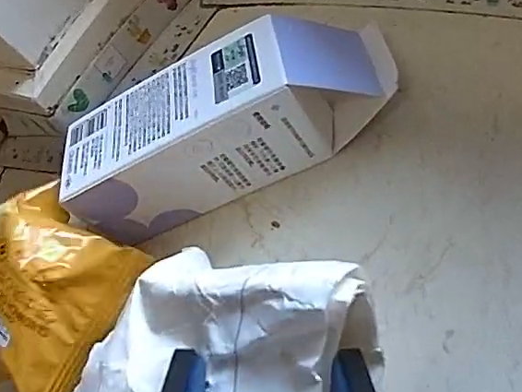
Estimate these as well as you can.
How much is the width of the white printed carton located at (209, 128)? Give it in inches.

~1.9 inches

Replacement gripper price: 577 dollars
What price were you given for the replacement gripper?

577 dollars

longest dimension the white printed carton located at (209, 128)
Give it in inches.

~4.5 inches

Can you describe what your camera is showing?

A white and purple printed carton lies on a pale, marked surface near a yellow packet, with a crumpled white item in front of my gripper.

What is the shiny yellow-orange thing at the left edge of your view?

A plastic packet or wrapper.

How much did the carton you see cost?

I can't tell from the photo.

